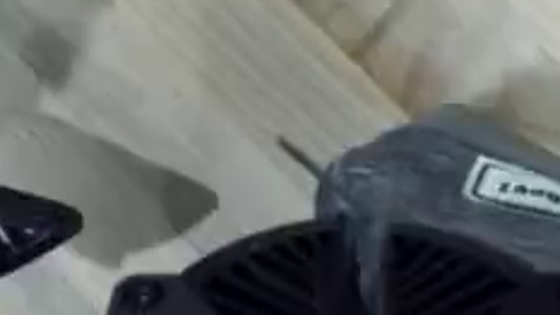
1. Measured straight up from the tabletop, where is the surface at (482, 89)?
0 mm
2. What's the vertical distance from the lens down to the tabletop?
303 mm
